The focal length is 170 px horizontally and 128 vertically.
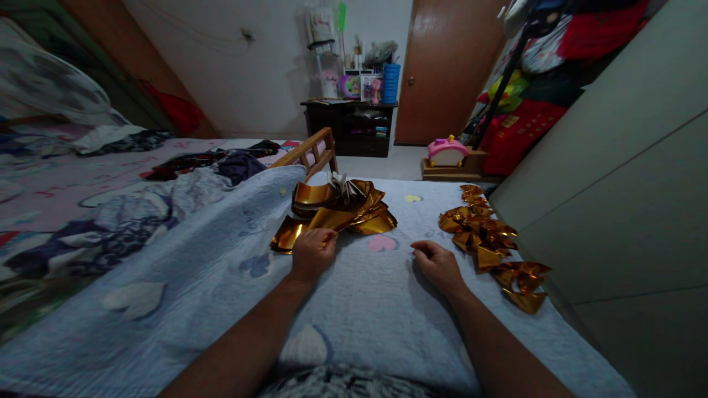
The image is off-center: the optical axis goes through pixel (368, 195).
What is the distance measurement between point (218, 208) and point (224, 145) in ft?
3.451

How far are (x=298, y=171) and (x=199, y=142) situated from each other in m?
1.192

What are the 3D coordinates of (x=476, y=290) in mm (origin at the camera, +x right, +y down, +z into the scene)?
(209, 244, 333)

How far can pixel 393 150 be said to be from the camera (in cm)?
247.3

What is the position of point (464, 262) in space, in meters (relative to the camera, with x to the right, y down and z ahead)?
(0.217, 0.199, 0.388)

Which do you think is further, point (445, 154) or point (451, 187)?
point (445, 154)

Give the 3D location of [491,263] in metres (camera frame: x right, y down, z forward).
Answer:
(0.254, 0.185, 0.356)

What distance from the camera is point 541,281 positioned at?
0.332m

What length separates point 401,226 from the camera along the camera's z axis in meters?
0.473

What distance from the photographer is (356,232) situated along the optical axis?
44.9 centimetres

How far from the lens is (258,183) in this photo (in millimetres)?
522

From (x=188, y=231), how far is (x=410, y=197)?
56.1cm

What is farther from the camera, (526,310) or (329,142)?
(329,142)

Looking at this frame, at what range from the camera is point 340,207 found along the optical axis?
1.595 feet

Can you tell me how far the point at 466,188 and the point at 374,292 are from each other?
1.741 ft

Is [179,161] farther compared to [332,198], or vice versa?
[179,161]

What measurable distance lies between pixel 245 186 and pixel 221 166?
19.3cm

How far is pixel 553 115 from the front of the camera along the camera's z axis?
0.806 meters

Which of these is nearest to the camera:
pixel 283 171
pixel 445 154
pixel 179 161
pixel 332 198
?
pixel 332 198

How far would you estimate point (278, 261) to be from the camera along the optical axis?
15.14 inches

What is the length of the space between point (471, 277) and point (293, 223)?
43.1 cm

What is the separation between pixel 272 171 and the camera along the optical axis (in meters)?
0.577

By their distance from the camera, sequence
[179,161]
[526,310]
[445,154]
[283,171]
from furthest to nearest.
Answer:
1. [445,154]
2. [179,161]
3. [283,171]
4. [526,310]
